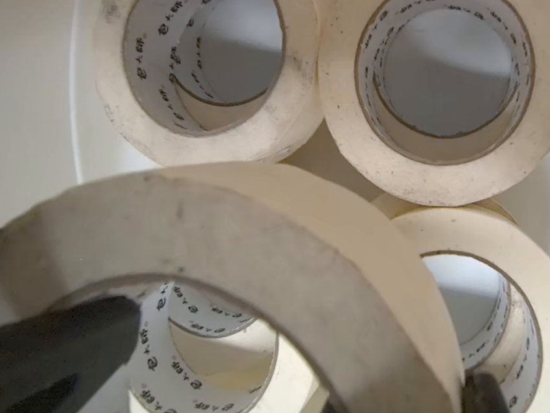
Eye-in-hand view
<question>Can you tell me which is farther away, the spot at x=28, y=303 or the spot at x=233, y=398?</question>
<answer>The spot at x=233, y=398.</answer>
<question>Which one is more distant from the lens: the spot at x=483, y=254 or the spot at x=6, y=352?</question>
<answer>The spot at x=483, y=254.</answer>
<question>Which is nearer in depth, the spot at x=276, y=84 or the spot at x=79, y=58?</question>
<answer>The spot at x=276, y=84.</answer>
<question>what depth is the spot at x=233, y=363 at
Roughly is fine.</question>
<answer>Approximately 263 mm.</answer>
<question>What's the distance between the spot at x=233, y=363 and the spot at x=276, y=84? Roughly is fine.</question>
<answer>Approximately 144 mm.</answer>
